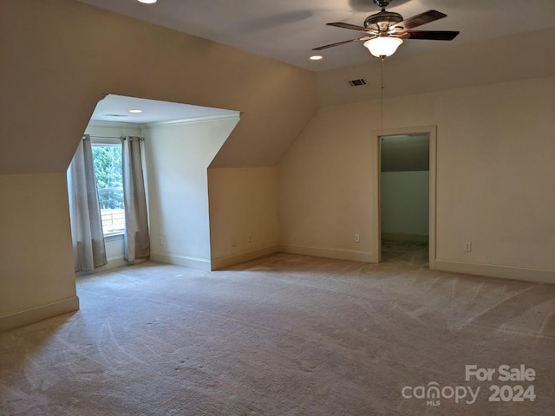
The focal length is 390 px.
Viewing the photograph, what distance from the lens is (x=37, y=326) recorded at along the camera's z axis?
3.81 meters

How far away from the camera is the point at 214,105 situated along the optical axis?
4738 millimetres

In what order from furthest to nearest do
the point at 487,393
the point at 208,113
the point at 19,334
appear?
the point at 208,113 > the point at 19,334 > the point at 487,393

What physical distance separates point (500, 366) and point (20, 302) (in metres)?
4.26

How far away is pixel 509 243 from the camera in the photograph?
4.91 meters

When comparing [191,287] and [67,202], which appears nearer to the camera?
[67,202]

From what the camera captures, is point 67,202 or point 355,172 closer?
point 67,202

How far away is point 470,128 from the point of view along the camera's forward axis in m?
5.06

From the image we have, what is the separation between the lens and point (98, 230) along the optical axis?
5.73m

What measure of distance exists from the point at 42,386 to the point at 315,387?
1.92 meters

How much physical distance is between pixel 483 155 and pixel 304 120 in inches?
104

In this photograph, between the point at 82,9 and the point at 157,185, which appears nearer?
the point at 82,9

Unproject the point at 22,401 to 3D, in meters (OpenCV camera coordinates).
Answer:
(-1.69, 1.28, 2.59)

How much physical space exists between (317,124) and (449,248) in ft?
8.97

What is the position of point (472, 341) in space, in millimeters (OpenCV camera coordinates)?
(1627, 1112, 3275)

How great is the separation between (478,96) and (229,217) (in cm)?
379

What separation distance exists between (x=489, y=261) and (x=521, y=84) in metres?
2.21

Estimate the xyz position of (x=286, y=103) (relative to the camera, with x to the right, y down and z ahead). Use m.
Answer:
(0.13, -1.49, 5.59)

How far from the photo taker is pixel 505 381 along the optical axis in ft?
8.79

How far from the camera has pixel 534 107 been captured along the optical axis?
4660mm

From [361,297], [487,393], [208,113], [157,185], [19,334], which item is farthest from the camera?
[157,185]

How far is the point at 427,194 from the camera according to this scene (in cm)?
738

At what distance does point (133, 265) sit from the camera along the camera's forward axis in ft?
20.3
